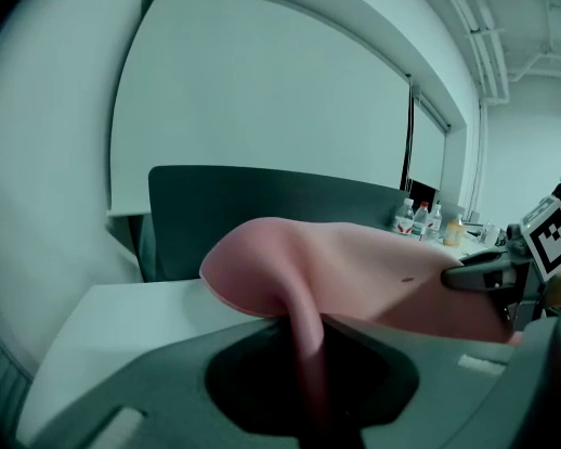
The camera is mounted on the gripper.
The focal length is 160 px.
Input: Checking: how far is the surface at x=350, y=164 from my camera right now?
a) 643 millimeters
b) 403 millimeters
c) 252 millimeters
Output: a)
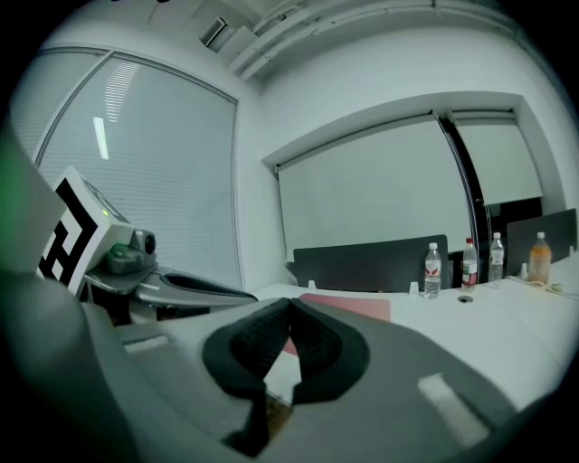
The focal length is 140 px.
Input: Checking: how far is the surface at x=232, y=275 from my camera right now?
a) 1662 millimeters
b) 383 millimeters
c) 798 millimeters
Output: c)
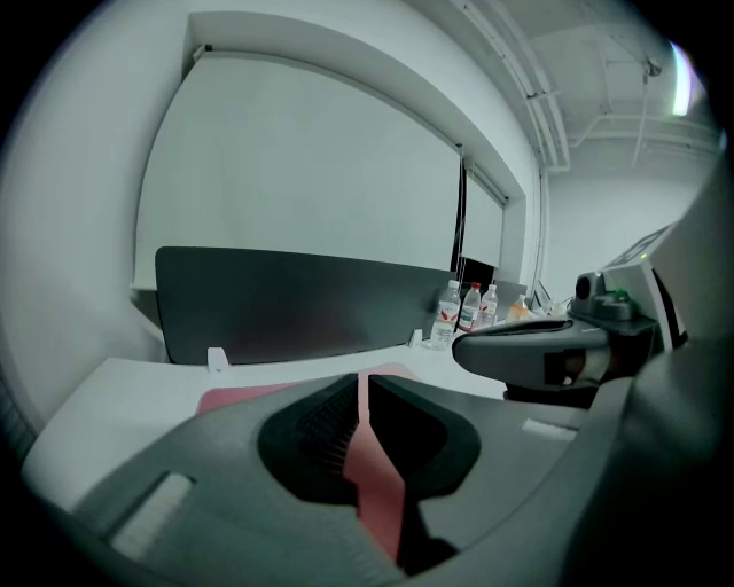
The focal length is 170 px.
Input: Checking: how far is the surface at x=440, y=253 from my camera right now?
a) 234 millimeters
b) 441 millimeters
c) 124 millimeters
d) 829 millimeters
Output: d)
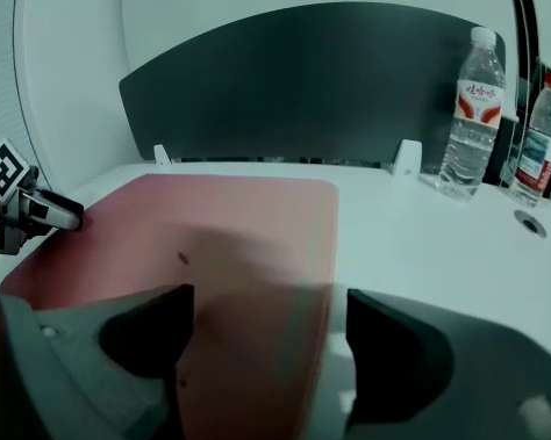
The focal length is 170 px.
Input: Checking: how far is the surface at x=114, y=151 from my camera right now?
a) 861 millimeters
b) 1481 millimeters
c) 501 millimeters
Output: c)
